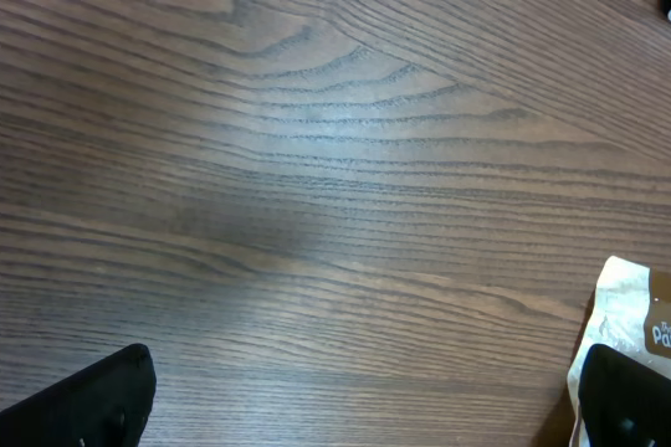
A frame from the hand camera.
In the photo, the packet is found to the right of the gripper.
In the pointing direction, the distance still to close between the jaws and the packet is 182 mm.
